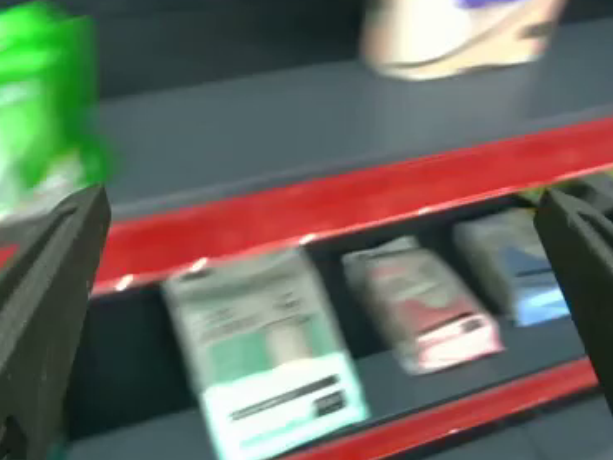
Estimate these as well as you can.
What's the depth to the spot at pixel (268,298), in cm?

68.4 cm

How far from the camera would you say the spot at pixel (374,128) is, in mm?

385 mm

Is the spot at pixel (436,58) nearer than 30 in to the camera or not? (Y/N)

Y

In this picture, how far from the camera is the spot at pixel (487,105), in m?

0.405 m

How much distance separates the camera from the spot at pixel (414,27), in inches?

16.1 in

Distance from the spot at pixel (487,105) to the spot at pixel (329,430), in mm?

422 mm

